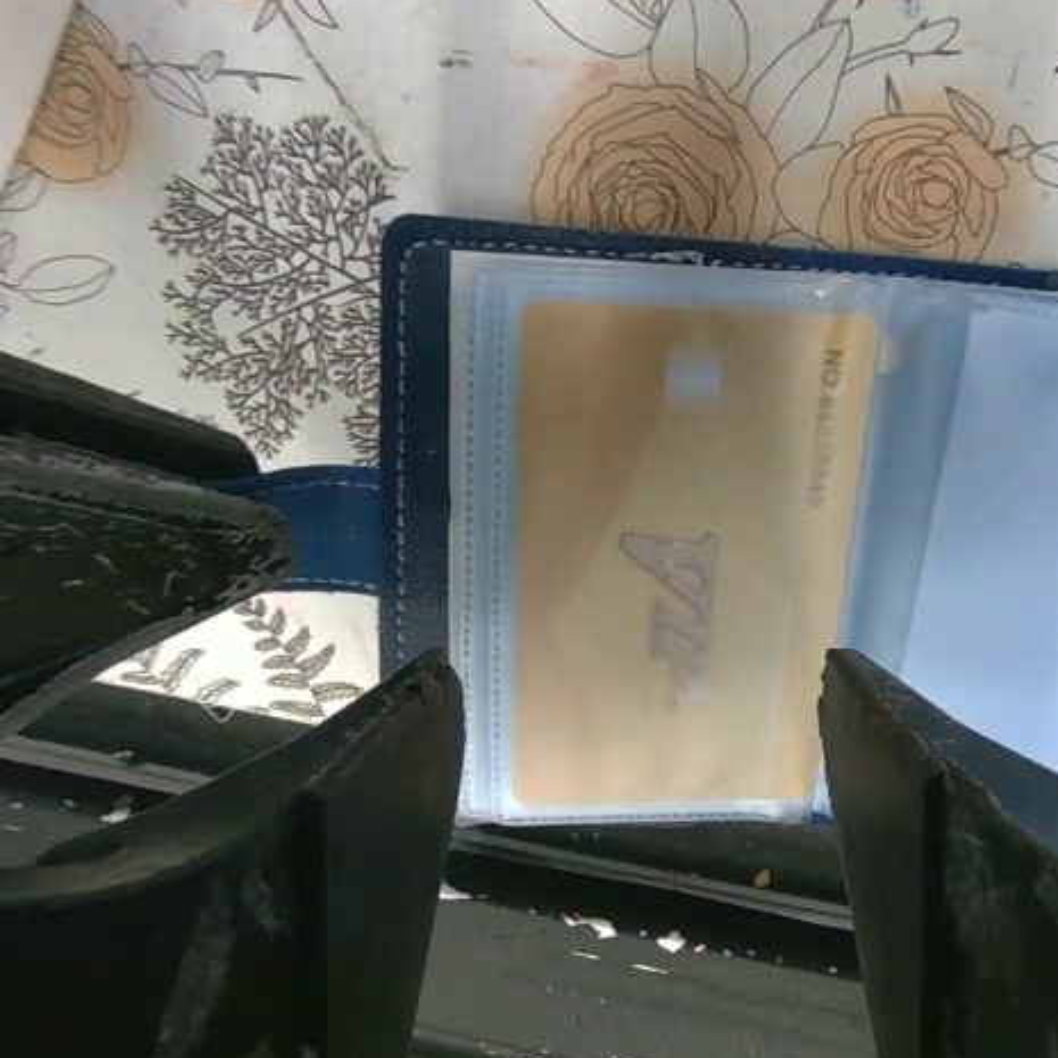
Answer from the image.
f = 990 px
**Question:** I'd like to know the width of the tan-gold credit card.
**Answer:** Approximately 53 mm

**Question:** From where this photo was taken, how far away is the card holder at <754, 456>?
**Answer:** Approximately 152 mm

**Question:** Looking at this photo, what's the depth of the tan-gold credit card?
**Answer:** Approximately 149 mm

